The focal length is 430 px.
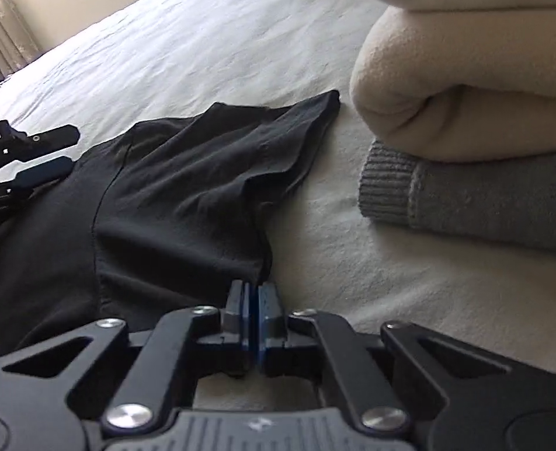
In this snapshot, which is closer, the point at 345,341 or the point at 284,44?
the point at 345,341

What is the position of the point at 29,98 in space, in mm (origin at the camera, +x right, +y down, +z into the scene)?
(-475, -236, 706)

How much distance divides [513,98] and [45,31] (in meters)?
2.669

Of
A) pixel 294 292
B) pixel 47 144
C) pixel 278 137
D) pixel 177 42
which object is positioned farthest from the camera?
pixel 177 42

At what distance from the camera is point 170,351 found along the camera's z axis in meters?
0.080

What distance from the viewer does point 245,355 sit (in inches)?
3.88

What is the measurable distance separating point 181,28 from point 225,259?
51.9cm

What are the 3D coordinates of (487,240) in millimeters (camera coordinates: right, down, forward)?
(75, 7, 142)

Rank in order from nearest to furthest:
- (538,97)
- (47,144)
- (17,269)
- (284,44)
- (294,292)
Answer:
1. (538,97)
2. (294,292)
3. (17,269)
4. (47,144)
5. (284,44)

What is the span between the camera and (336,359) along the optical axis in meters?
0.079

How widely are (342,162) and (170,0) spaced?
0.816m

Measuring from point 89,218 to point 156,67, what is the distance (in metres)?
0.279

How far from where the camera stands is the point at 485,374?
0.238ft

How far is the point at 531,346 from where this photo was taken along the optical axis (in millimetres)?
110

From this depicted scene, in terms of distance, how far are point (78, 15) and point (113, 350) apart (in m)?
2.572

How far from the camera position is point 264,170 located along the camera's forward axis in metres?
0.205

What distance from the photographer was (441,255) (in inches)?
5.78

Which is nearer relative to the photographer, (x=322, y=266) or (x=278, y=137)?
(x=322, y=266)

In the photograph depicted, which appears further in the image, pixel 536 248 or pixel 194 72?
pixel 194 72

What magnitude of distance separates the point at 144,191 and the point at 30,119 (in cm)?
46.0

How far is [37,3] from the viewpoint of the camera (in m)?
1.980

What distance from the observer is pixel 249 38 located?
0.398 metres

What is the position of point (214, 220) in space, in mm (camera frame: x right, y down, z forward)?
(-28, -2, 190)
